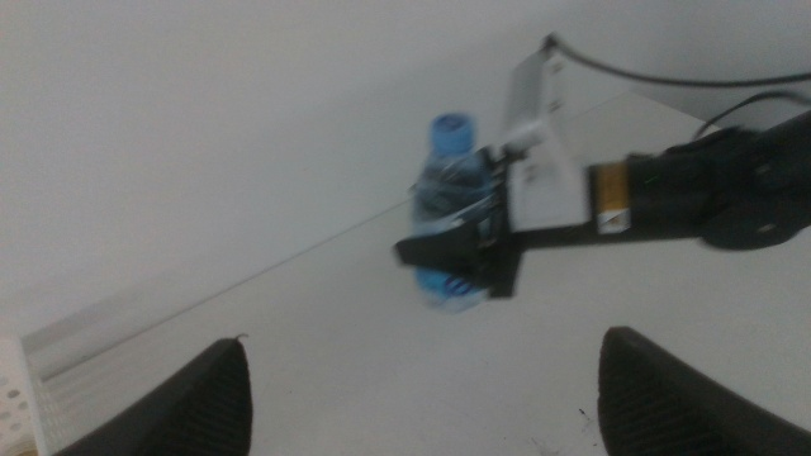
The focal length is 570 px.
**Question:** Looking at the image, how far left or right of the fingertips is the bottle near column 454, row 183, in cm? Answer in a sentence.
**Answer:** Measured left/right from the fingertips, the bottle near column 454, row 183 sits 3.1 centimeters right.

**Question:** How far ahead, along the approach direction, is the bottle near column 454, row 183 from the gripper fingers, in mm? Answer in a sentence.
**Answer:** Only counting the approach direction, the bottle near column 454, row 183 is forward of the fingertip plane by 294 millimeters.

